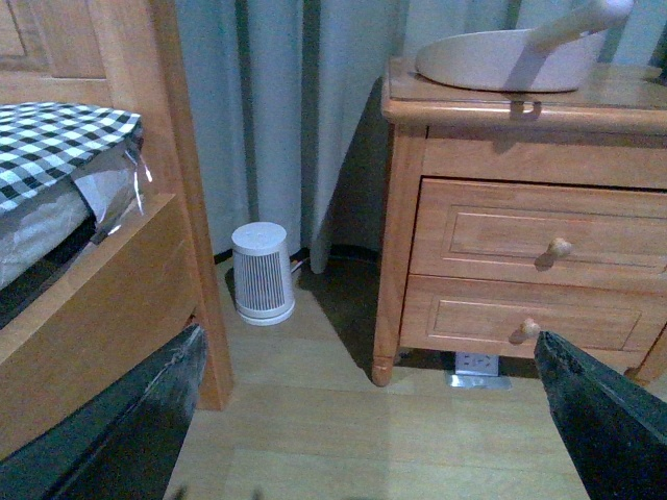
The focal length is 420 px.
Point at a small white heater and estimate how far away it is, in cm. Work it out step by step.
Pixel: (262, 272)
Opposite edges: (255, 222), (268, 325)
Span in the image = sqrt((268 - 255)^2 + (325 - 222)^2) = 104 px
True span ≈ 22.8 cm
Distance from the camera = focal length * true span / span in the image = 420 * 22.8 / 104 = 92.1 cm
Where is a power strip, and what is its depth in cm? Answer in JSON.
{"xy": [473, 365], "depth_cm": 79.7}
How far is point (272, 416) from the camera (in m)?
0.71
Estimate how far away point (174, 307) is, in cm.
49.1
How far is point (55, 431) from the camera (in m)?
0.07
